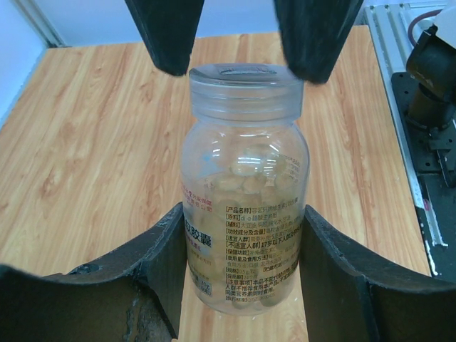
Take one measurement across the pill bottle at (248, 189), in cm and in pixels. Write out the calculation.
True size ≈ 4.5 cm
Edges: (182, 189), (306, 189)
Size in pixels = 306 - 182 = 124 px
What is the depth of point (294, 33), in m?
0.07
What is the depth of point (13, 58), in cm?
64.4
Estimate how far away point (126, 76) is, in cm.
61.7
